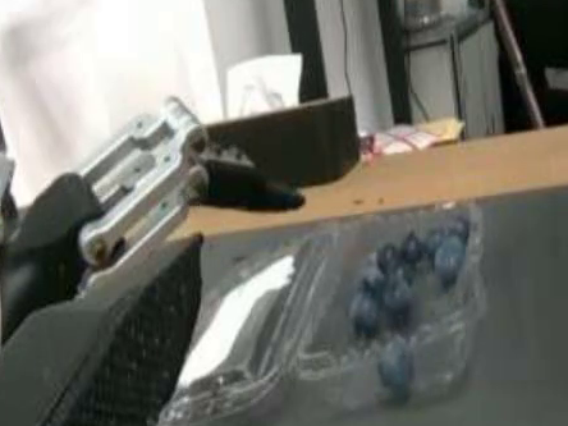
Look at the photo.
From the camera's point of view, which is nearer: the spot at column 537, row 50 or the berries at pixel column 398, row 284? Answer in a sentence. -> Of the two, the spot at column 537, row 50 and the berries at pixel column 398, row 284, the one nearest the camera is the berries at pixel column 398, row 284.
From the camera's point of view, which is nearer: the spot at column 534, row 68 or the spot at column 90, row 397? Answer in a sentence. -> Of the two, the spot at column 534, row 68 and the spot at column 90, row 397, the one nearest the camera is the spot at column 90, row 397.
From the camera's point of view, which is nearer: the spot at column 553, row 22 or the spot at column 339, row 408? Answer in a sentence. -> Of the two, the spot at column 553, row 22 and the spot at column 339, row 408, the one nearest the camera is the spot at column 339, row 408.
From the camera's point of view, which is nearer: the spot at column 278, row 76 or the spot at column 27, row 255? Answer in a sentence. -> Of the two, the spot at column 278, row 76 and the spot at column 27, row 255, the one nearest the camera is the spot at column 27, row 255.
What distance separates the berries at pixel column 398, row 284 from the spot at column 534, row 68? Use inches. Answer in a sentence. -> In the real scene, the berries at pixel column 398, row 284 and the spot at column 534, row 68 are separated by 96.0 inches, point to point.
